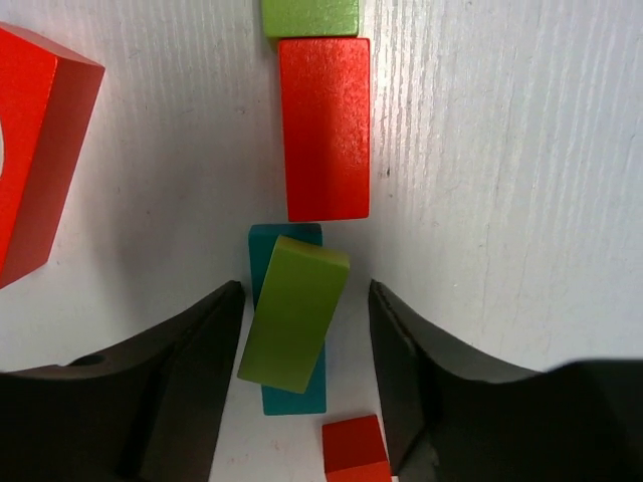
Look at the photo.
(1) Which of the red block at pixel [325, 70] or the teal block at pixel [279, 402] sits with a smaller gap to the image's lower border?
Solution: the teal block
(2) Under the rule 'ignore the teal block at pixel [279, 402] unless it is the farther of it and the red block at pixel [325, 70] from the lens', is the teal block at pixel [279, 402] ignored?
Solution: no
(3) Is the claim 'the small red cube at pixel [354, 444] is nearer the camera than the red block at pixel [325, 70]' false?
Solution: yes
